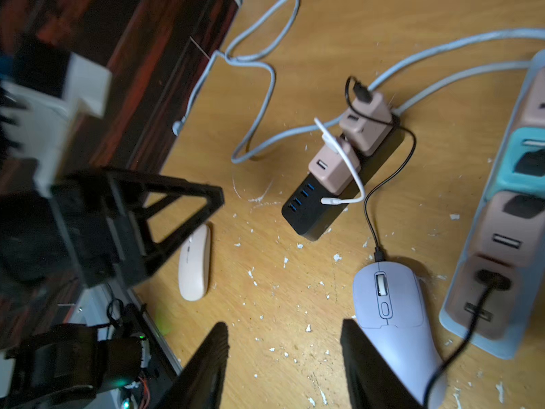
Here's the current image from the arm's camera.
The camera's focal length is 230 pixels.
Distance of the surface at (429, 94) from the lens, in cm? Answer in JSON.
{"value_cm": 25.1}
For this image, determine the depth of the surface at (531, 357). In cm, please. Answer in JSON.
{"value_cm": 16.0}
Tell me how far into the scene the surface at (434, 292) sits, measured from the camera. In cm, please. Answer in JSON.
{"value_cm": 20.1}
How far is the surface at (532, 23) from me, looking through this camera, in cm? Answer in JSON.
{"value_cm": 21.4}
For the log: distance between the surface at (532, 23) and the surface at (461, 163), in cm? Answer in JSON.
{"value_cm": 14.7}
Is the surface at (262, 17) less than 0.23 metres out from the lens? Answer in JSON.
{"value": false}
